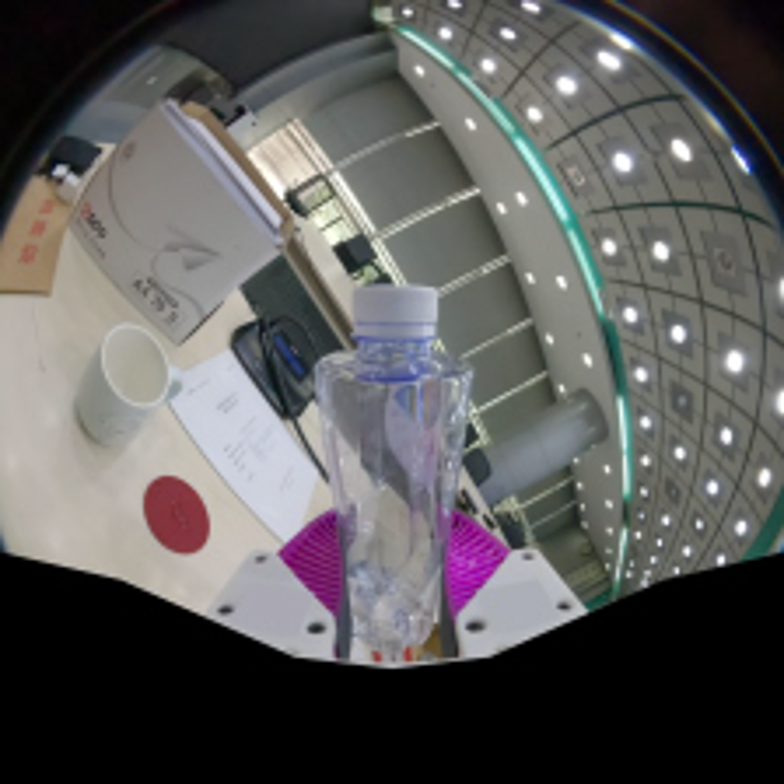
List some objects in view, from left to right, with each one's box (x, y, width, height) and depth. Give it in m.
- red round coaster: [144, 476, 66, 77], 0.247 m
- white paper sheet: [168, 350, 150, 192], 0.407 m

